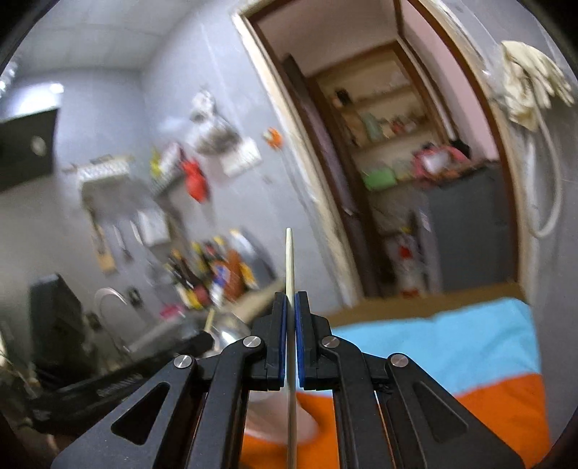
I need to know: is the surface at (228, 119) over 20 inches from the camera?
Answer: yes
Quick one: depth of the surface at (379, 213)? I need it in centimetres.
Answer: 181.4
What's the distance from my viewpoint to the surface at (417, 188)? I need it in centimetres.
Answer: 109.1
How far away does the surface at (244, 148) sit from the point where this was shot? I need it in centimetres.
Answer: 76.4
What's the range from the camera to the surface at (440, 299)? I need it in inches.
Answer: 13.4
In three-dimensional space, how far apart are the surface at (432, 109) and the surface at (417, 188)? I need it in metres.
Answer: 0.873
